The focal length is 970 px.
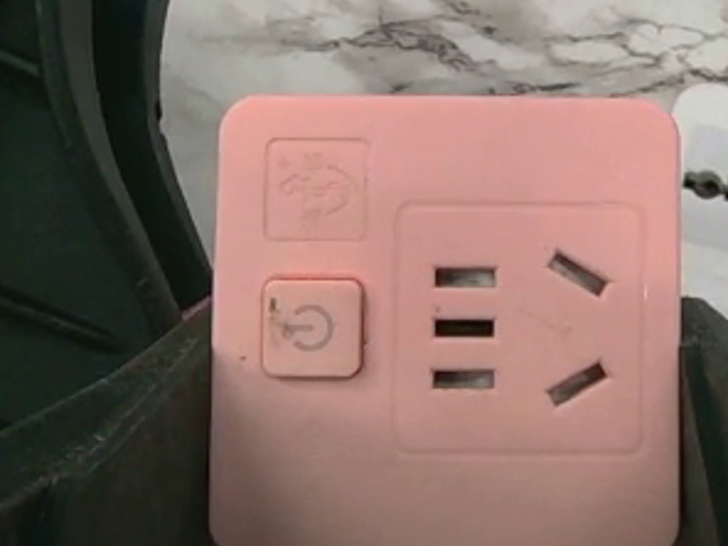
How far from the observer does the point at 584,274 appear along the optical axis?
119 mm

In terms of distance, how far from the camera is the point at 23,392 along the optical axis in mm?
181

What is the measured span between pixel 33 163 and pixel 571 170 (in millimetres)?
101

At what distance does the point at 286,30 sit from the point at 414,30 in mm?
46

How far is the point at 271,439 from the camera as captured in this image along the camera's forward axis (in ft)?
0.401

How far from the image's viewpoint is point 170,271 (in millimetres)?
218

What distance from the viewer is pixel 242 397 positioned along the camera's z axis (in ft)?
0.403

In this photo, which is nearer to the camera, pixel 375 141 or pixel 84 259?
pixel 375 141

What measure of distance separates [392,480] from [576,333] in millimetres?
29

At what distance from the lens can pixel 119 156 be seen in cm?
21.9

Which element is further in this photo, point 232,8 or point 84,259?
point 232,8

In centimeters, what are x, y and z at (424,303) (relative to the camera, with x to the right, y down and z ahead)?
(0.8, 0.4, 12.0)

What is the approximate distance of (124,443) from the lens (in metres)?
0.099

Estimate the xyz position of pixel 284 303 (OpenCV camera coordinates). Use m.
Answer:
(-0.009, 0.004, 0.122)

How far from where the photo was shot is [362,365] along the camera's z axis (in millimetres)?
121

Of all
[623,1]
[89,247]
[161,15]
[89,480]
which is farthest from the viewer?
[623,1]

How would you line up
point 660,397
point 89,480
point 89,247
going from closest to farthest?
point 89,480, point 660,397, point 89,247

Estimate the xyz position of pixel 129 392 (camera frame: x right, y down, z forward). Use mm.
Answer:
(-25, 13, 113)

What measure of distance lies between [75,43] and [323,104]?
68 millimetres

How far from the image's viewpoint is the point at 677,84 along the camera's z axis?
0.289 metres

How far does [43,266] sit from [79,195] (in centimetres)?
1.4

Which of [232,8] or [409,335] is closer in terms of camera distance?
[409,335]

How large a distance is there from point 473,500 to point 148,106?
13.6 cm
